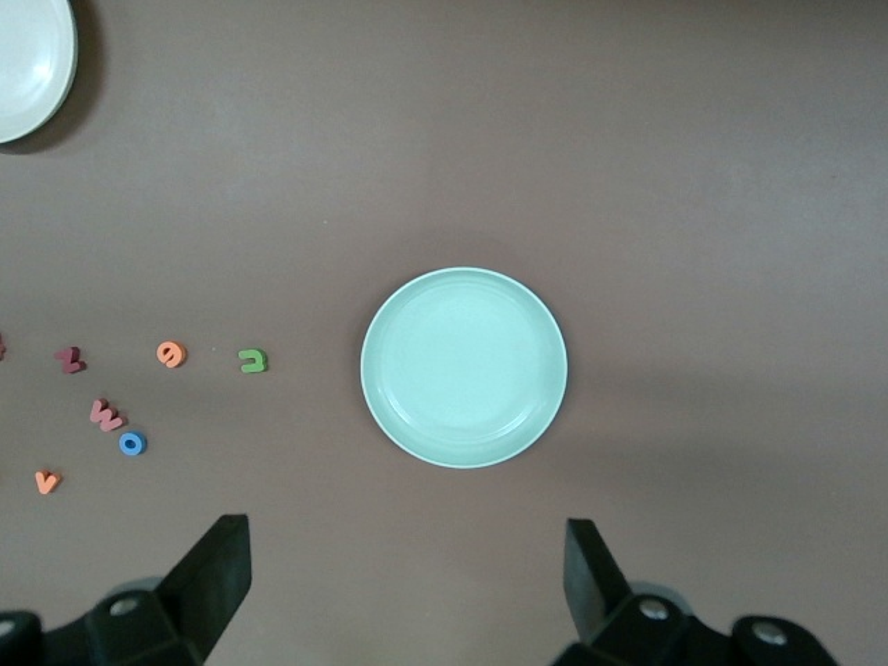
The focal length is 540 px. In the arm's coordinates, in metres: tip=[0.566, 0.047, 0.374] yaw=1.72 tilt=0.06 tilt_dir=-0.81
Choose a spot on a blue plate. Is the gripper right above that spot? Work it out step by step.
Blue plate: at (464, 354)
Spot straight below the gripper: (452, 338)
Offset right in the image: about 0.012 m
Offset up in the image: about -0.016 m
Image right, in the arm's axes = (cos(yaw), sin(yaw)) = (cos(1.72), sin(1.72)) = (-0.149, 0.989)
Image up, in the arm's axes = (-sin(yaw), cos(yaw)) = (-0.989, -0.149)
Move = offset right * image right + offset up * image up = 0.012 * (-0.149, 0.989) + (-0.016) * (-0.989, -0.149) = (0.014, 0.014) m
New position = tip + move = (0.566, 0.047) + (0.014, 0.014) = (0.580, 0.061) m
Distance to move = sqrt(0.014^2 + 0.014^2) = 0.01980 m
Lined up (within 0.02 m)? 0.01980 < 0.02, so yes
